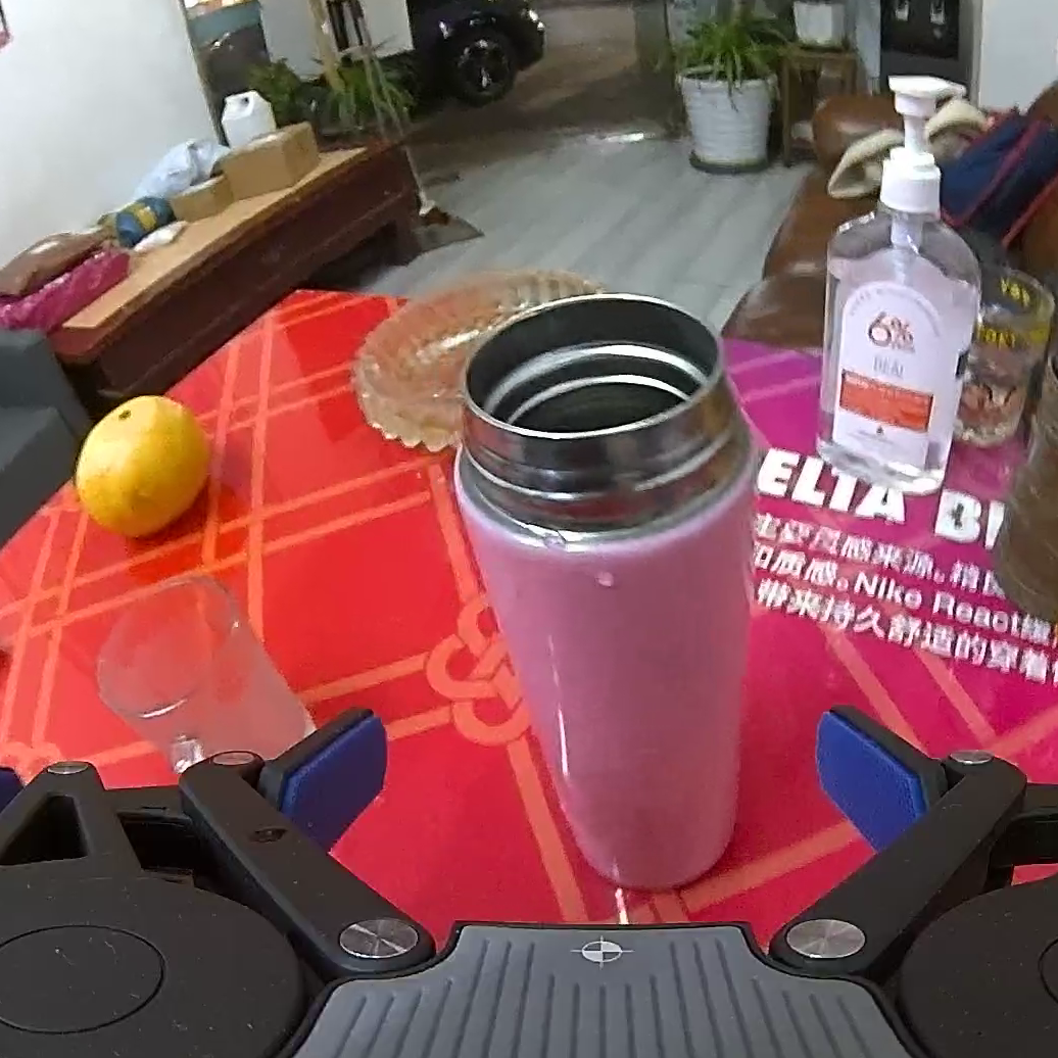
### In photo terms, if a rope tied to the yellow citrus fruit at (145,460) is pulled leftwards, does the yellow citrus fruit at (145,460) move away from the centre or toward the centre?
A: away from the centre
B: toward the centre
A

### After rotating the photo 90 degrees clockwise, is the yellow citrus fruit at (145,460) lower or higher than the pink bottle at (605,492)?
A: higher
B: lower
A

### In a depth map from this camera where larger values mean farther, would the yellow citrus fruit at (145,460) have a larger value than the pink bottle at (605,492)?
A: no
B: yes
B

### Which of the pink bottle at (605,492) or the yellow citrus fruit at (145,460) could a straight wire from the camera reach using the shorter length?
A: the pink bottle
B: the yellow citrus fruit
A

